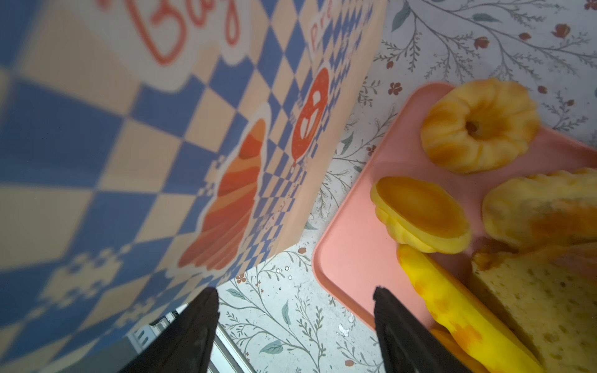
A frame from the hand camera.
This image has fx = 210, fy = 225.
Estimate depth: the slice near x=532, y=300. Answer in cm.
16.3 cm.
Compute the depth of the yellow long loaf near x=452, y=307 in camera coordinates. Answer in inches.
7.0 in.
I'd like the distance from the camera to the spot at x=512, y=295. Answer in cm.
17.6 cm.
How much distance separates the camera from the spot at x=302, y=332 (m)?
0.265 m.
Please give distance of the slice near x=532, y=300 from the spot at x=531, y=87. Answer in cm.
21.2 cm.
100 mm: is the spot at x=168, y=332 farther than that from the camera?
No.
